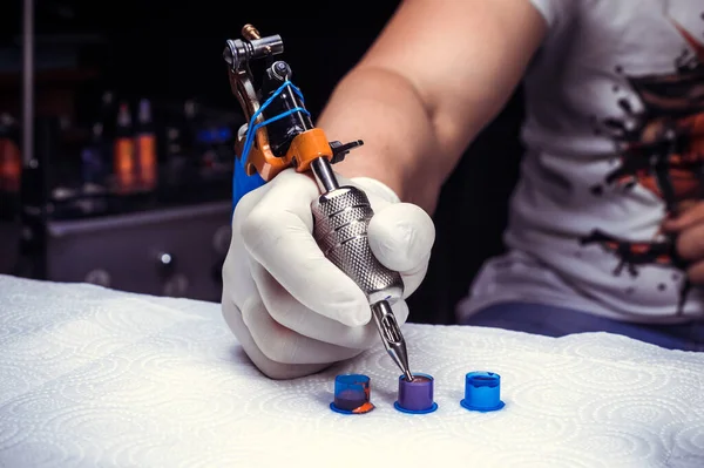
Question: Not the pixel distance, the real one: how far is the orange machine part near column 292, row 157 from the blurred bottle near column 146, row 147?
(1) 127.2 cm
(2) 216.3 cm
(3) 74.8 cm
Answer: 3

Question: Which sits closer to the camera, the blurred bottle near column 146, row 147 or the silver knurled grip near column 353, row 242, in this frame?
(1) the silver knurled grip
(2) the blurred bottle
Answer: 1

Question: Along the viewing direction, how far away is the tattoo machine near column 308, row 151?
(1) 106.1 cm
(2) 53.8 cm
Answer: 2

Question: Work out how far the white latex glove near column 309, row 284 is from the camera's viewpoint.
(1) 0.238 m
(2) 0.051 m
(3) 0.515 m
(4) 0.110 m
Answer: 3

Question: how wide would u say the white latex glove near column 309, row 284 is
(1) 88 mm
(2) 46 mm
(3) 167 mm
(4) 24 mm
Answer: 1

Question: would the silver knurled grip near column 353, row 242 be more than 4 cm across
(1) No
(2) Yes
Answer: 1

